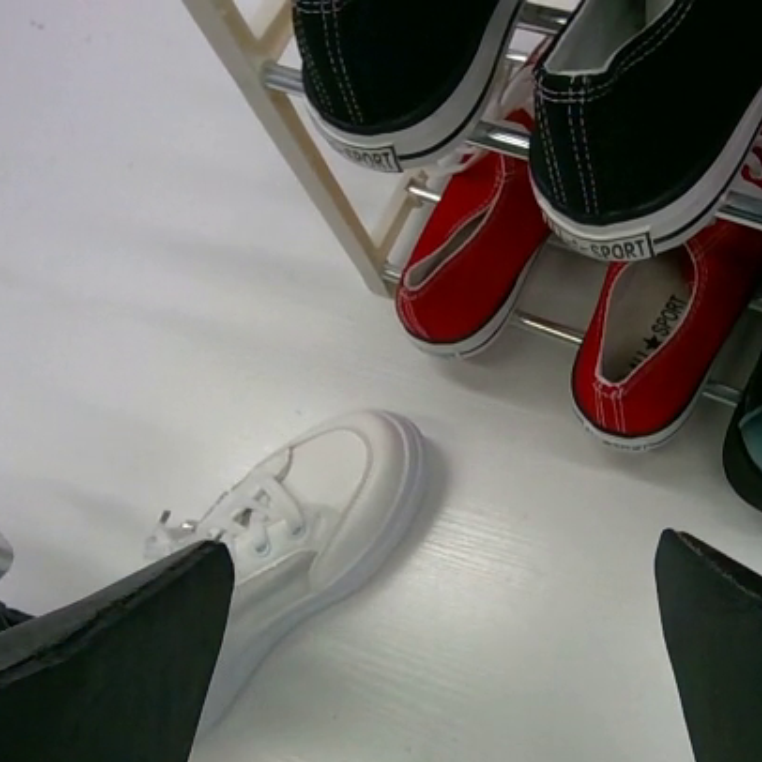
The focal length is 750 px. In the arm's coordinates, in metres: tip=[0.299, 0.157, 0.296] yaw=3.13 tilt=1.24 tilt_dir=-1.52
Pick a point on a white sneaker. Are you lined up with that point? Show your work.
White sneaker: pixel (320, 515)
Going straight down, the gripper lands at: (551, 663)
Offset right in the image ≈ -0.120 m
Offset up in the image ≈ 0.078 m
Image right, in the arm's axes = (cos(yaw), sin(yaw)) = (cos(3.13), sin(3.13)) = (-1.000, 0.012)
Image up, in the arm's axes = (-sin(yaw), cos(yaw)) = (-0.012, -1.000)
Move = offset right × image right + offset up × image up = -0.120 × (-1.000, 0.012) + 0.078 × (-0.012, -1.000) = (0.119, -0.079) m
Target = tip + move = (0.299, 0.157) + (0.119, -0.079) = (0.418, 0.078) m
Distance to move = √(0.119² + (-0.079)²) = 0.143 m
Lined up (within 0.02 m)? 0.143 ≥ 0.02, so no
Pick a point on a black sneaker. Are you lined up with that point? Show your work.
Black sneaker: pixel (398, 74)
Going straight down, the gripper lands at: (551, 663)
Offset right in the image ≈ -0.021 m
Offset up in the image ≈ 0.160 m
Image right, in the arm's axes = (cos(yaw), sin(yaw)) = (cos(3.13), sin(3.13)) = (-1.000, 0.012)
Image up, in the arm's axes = (-sin(yaw), cos(yaw)) = (-0.012, -1.000)
Move = offset right × image right + offset up × image up = -0.021 × (-1.000, 0.012) + 0.160 × (-0.012, -1.000) = (0.019, -0.160) m
Target = tip + move = (0.299, 0.157) + (0.019, -0.160) = (0.318, -0.003) m
Distance to move = √(0.019² + (-0.160)²) = 0.161 m
Lined up (within 0.02 m)? 0.161 ≥ 0.02, so no
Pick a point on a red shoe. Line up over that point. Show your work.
Red shoe: pixel (483, 235)
Going straight down, the gripper lands at: (551, 663)
Offset right in the image ≈ -0.016 m
Offset up in the image ≈ 0.199 m
Image right, in the arm's axes = (cos(yaw), sin(yaw)) = (cos(3.13), sin(3.13)) = (-1.000, 0.012)
Image up, in the arm's axes = (-sin(yaw), cos(yaw)) = (-0.012, -1.000)
Move = offset right × image right + offset up × image up = -0.016 × (-1.000, 0.012) + 0.199 × (-0.012, -1.000) = (0.014, -0.199) m
Target = tip + move = (0.299, 0.157) + (0.014, -0.199) = (0.313, -0.042) m
Distance to move = √(0.014² + (-0.199)²) = 0.199 m
Lined up before the move (within 0.02 m)? 0.199 ≥ 0.02, so no
